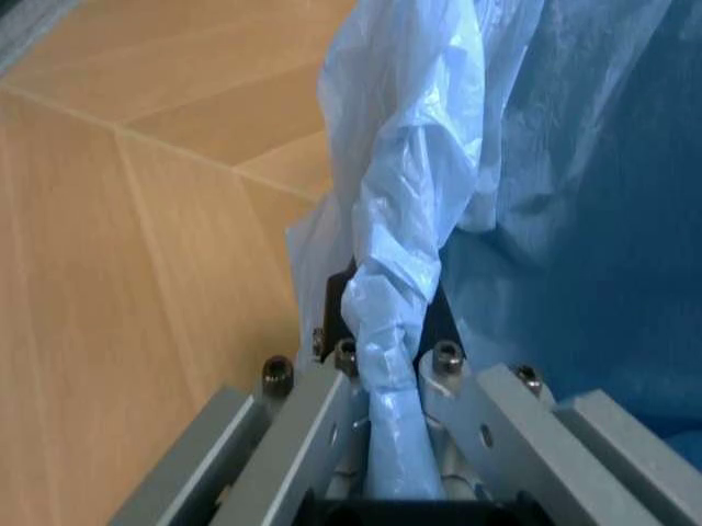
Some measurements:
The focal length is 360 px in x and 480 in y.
Find the depth of pixel (68, 321).
A: 0.257 m
B: 0.671 m
C: 0.415 m
C
Find the depth of the crinkled light-blue bag at (570, 220).
A: 0.105 m
B: 0.204 m
B
Find the depth of pixel (675, 99).
A: 0.102 m
B: 0.157 m
B
Find the depth of pixel (256, 296).
A: 0.284 m
B: 0.470 m
C: 0.171 m
B
